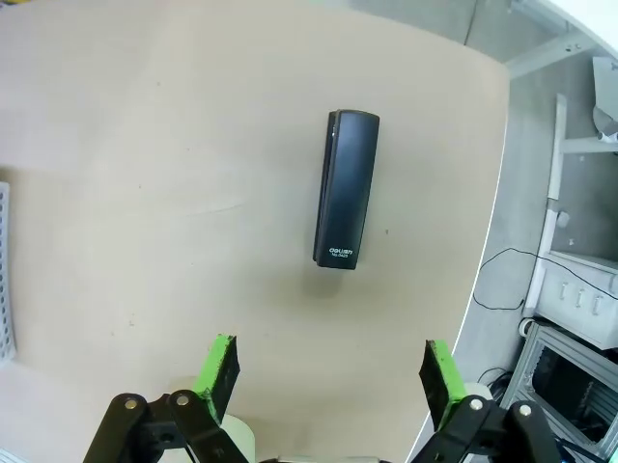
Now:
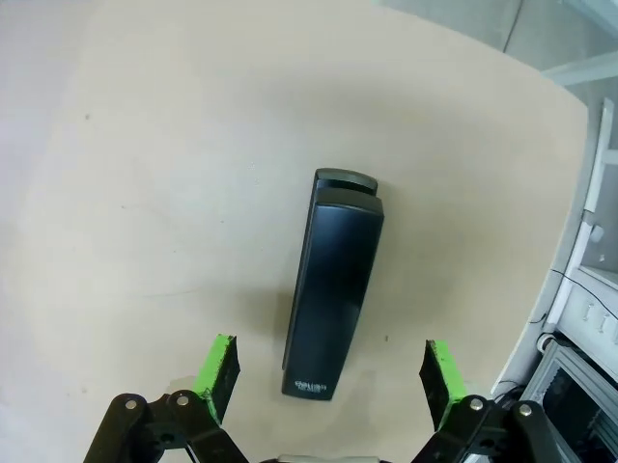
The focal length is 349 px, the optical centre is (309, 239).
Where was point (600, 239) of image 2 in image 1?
[566, 224]
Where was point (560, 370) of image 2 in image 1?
[545, 349]
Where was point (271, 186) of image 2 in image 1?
[302, 124]
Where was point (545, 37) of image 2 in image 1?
[497, 44]
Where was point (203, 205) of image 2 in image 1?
[254, 140]
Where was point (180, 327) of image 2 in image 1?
[232, 237]
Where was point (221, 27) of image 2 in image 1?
[262, 25]
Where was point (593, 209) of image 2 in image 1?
[556, 197]
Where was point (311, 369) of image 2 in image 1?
[344, 235]
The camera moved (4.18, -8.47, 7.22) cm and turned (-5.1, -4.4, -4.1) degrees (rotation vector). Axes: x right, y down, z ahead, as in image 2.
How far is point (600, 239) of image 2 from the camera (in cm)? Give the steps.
In image 1: (566, 224)
Lens distortion: too large to triangulate
Estimated depth ≈ 105.3 cm
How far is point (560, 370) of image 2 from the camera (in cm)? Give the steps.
In image 1: (545, 349)
Lens distortion: too large to triangulate
Estimated depth ≈ 101.1 cm
